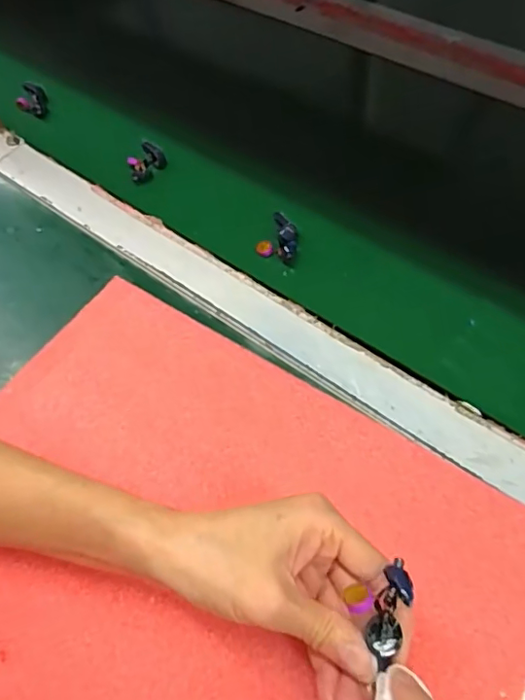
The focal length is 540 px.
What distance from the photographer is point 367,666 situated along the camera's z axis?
21.8 centimetres

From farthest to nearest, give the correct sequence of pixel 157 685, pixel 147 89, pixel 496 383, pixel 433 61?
pixel 147 89, pixel 433 61, pixel 496 383, pixel 157 685

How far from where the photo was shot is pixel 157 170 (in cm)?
48.0

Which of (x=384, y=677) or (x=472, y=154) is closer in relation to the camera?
(x=384, y=677)

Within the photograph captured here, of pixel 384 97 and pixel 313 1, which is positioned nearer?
pixel 313 1

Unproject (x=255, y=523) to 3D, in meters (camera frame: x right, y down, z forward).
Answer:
(-0.003, 0.076, 0.238)

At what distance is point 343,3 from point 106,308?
0.469 metres

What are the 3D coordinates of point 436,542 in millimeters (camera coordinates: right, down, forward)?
(93, 104, 292)

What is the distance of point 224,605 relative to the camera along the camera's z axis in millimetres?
223

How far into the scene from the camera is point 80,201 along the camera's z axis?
0.463m

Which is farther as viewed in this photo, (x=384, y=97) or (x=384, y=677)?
(x=384, y=97)

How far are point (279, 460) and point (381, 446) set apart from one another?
0.200 ft

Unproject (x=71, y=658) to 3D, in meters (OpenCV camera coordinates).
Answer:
(-0.097, 0.157, 0.277)

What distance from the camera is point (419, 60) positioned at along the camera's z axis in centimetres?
53.8

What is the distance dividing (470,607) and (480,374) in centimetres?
14.7

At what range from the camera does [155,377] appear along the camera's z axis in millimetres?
359

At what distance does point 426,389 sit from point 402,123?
1.029m

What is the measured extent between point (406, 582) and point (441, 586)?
7.2 centimetres

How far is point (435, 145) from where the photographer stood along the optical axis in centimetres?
122.2

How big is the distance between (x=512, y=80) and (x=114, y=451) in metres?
0.500

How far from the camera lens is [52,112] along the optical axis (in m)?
0.539

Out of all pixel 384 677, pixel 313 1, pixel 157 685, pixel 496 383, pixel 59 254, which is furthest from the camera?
pixel 313 1

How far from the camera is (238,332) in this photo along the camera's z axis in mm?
384
